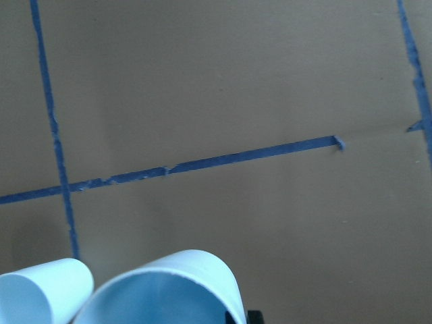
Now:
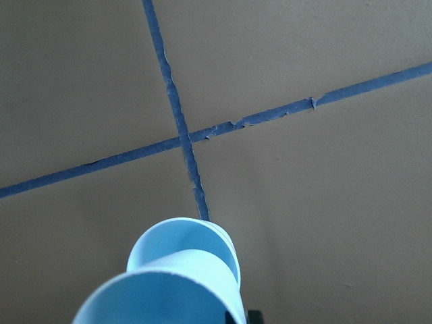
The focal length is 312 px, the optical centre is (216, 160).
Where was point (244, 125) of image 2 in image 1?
[111, 183]
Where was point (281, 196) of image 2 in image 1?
[134, 245]
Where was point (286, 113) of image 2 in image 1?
[144, 177]
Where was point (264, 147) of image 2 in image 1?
[125, 203]
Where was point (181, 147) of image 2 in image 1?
[61, 195]
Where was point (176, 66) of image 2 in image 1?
[62, 125]
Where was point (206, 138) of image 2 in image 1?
[81, 189]
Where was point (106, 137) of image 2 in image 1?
[4, 179]
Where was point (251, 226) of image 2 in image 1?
[109, 266]
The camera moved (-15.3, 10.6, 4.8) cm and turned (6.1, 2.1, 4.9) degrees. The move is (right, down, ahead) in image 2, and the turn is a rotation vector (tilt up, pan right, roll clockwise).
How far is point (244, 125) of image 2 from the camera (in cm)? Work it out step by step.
Same point in image 1: (111, 183)
Lens distortion: small
Corrected for the turn = (111, 183) rotated by (-6.1, -2.1, -4.9) degrees = (100, 227)
Shift in x = 100 - 244 = -144 px
Pixels from centre = 100 - 216 = -116 px
Depth = (focal length × move right - pixels from centre × move ahead) / shift = (312 × (-15.3) - (-116) × 4.8) / (-144) = (-4773.6 - (-556.8)) / (-144) = -4216.8 / (-144) = 29.3 cm
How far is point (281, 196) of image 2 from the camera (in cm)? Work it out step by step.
Same point in image 1: (134, 245)
Lens distortion: small
Corrected for the turn = (134, 245) rotated by (-6.1, -2.1, -4.9) degrees = (128, 291)
Shift in x = 128 - 281 = -153 px
Pixels from centre = 128 - 216 = -88 px
Depth = (focal length × move right - pixels from centre × move ahead) / shift = (312 × (-15.3) - (-88) × 4.8) / (-153) = (-4773.6 - (-422.4)) / (-153) = -4351.2 / (-153) = 28.4 cm
